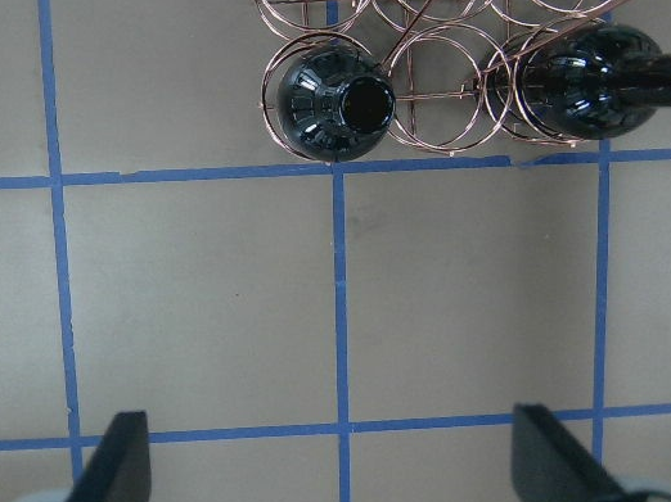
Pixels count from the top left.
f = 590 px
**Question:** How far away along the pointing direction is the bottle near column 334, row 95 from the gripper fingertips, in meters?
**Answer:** 0.120 meters.

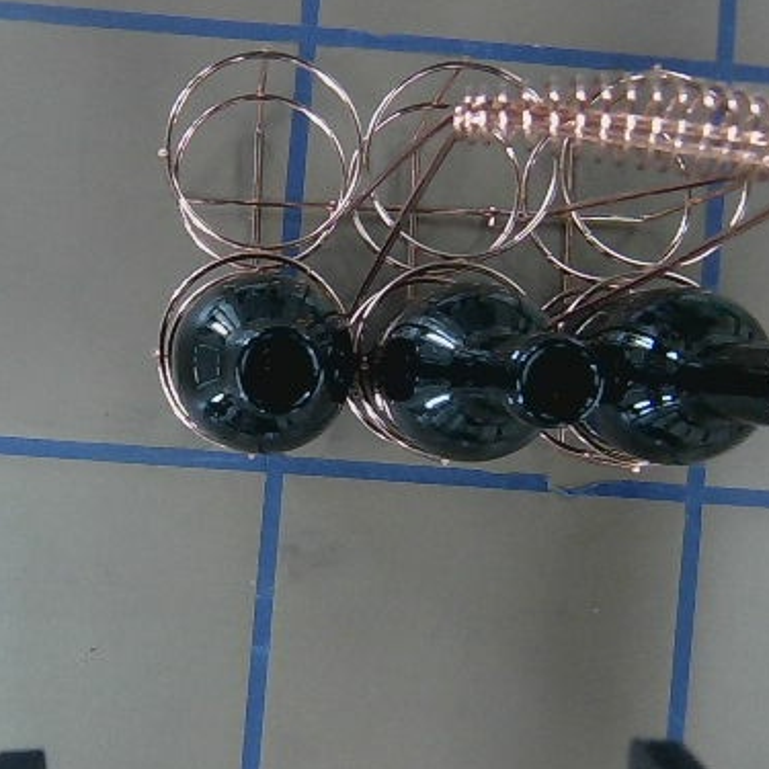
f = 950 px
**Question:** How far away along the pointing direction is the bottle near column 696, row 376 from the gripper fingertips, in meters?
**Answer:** 0.185 meters.

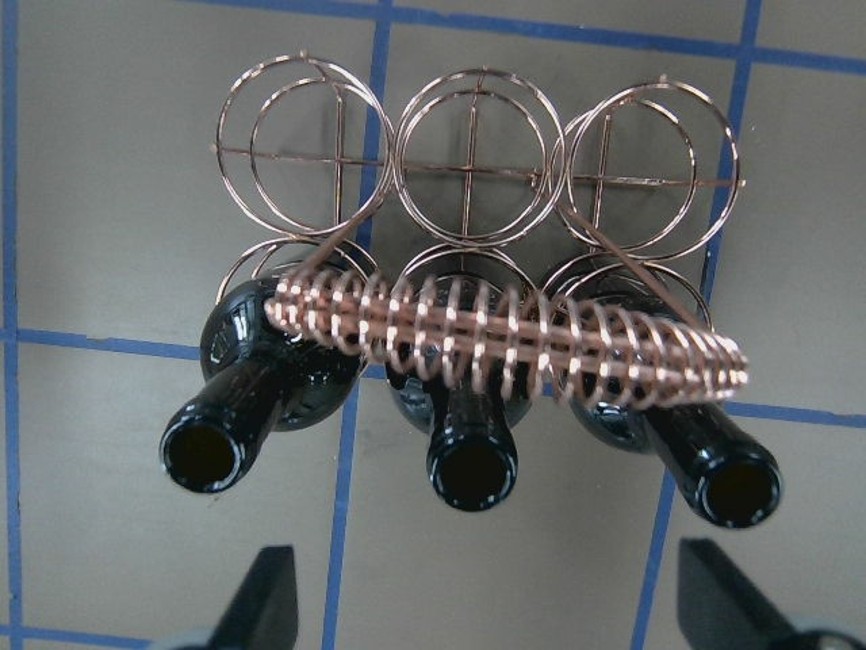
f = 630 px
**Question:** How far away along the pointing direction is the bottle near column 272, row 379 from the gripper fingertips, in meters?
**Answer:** 0.064 meters.

